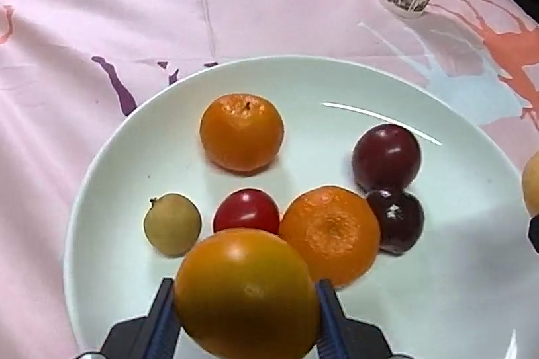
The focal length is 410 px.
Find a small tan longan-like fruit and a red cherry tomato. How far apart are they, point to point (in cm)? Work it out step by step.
Small tan longan-like fruit: at (171, 225), depth ≈ 18.2 cm
Red cherry tomato: at (245, 211), depth ≈ 18.3 cm
Gap in the image plane ≈ 3.4 cm
Depth gap = 18.3 - 18.2 = 0.1 cm
Straight-line distance = √(gap in the image plane² + depth gap²) = √(3.4² + 0.1²) = 3.4 cm
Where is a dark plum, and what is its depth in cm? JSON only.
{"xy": [396, 221], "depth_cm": 19.1}
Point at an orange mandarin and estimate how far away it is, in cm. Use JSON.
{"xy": [330, 233], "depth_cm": 16.9}
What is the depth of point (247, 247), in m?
0.105
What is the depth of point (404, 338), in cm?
17.8
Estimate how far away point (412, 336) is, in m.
0.179
